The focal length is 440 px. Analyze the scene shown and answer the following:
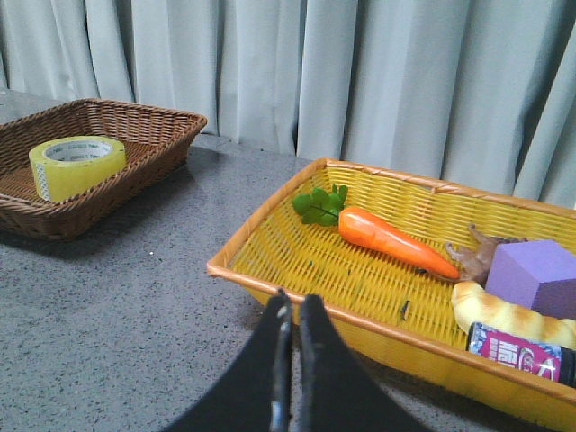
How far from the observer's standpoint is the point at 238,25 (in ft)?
2.27

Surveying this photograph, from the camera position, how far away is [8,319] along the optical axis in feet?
1.28

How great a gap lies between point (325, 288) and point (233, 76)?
47.4 cm

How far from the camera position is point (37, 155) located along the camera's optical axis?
541 millimetres

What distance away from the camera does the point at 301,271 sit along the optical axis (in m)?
0.47

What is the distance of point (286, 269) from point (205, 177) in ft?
0.88

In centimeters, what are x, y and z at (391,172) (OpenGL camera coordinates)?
(12.9, 4.4, -56.5)

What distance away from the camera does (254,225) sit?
0.44m

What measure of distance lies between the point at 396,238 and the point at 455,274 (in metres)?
0.07

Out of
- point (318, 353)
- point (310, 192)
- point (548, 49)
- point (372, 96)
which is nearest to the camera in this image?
point (318, 353)

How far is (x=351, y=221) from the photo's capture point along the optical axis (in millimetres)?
503

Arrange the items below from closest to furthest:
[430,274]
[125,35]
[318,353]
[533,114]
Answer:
[318,353] → [430,274] → [533,114] → [125,35]

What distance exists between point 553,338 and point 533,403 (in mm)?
75

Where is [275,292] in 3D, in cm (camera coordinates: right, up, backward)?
(-1.2, -6.8, -34.5)

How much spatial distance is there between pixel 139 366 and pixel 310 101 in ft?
1.60

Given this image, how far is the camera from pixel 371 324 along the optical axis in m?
0.31

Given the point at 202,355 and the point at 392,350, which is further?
the point at 202,355

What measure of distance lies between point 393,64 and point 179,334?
0.48 m

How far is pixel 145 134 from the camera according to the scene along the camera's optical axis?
73.6cm

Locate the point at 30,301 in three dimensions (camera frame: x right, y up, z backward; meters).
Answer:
(-0.242, -0.088, -0.411)

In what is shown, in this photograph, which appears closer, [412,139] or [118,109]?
[412,139]

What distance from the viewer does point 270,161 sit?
0.74m

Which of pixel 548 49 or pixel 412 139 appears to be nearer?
pixel 548 49
